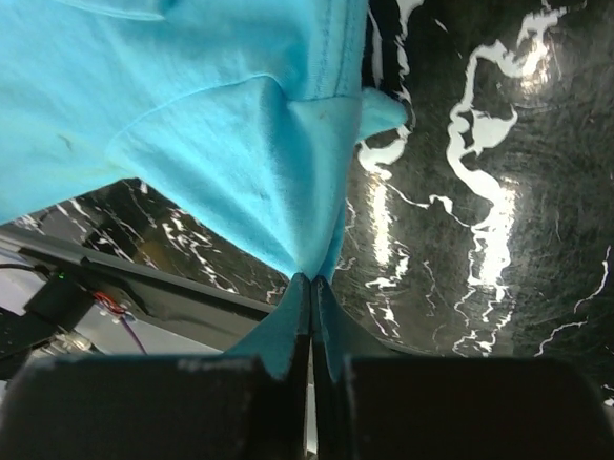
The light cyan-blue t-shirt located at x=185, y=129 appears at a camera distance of 211 millimetres.
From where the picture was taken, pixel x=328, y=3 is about 137 millimetres away.
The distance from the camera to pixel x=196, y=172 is 229 millimetres.
